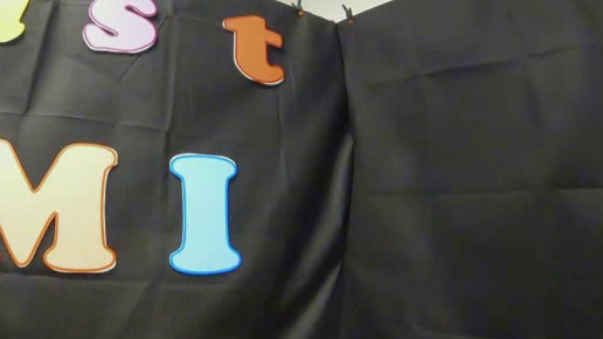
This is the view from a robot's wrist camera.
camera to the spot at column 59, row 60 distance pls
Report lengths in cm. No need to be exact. 69 centimetres.
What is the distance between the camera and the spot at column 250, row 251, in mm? 864 millimetres.
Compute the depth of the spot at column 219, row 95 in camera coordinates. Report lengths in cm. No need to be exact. 93 centimetres.
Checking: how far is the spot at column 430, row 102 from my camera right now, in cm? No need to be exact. 103 centimetres.
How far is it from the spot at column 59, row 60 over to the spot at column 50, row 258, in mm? 521 millimetres.
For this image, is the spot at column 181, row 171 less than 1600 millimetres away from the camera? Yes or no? Yes.
